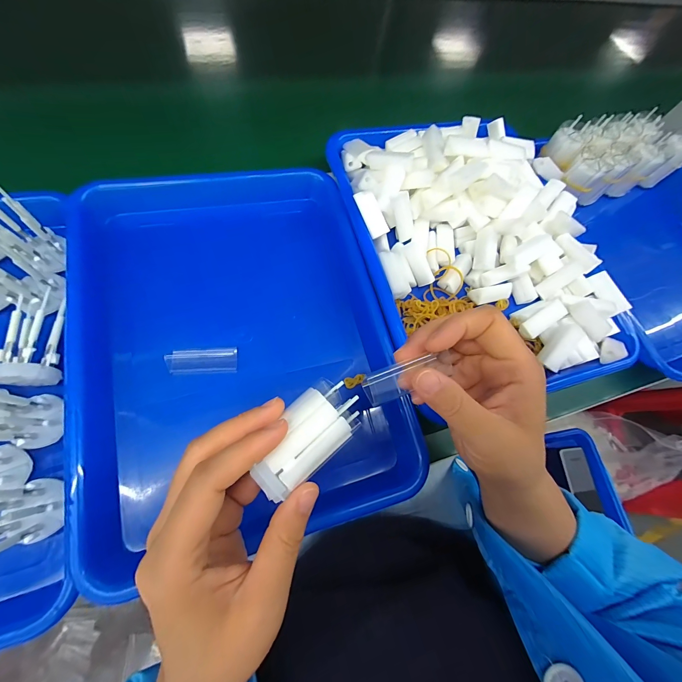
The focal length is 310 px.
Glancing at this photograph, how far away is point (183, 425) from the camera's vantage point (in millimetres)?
261

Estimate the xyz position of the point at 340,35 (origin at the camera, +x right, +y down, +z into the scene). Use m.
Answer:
(-0.001, -1.236, 1.235)

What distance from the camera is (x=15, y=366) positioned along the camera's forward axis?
0.719ft

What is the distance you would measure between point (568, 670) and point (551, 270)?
0.308 m

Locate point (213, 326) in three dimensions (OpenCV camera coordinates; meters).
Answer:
(-0.128, -0.015, 0.308)

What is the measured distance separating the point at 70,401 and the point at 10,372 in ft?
0.144

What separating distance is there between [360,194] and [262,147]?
1.781 meters

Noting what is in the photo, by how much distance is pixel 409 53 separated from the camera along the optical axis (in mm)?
1158

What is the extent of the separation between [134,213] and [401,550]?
16.48 inches

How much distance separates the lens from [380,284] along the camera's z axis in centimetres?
28.7

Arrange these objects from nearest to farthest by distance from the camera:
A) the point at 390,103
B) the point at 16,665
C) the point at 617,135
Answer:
the point at 617,135 < the point at 16,665 < the point at 390,103

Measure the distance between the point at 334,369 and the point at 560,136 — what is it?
0.382 meters

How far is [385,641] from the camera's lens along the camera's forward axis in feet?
0.638

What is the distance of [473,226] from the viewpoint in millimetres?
330

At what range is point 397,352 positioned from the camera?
0.189 m

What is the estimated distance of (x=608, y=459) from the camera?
0.984 meters

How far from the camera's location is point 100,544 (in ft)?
0.656

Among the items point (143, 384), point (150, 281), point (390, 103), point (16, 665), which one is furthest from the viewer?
point (390, 103)

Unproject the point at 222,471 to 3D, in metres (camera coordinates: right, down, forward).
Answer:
(-0.055, 0.060, 0.140)

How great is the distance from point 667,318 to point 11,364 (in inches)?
25.06

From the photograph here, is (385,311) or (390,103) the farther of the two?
(390,103)

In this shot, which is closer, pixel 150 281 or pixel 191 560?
pixel 191 560

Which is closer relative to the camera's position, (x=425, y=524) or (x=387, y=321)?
(x=387, y=321)
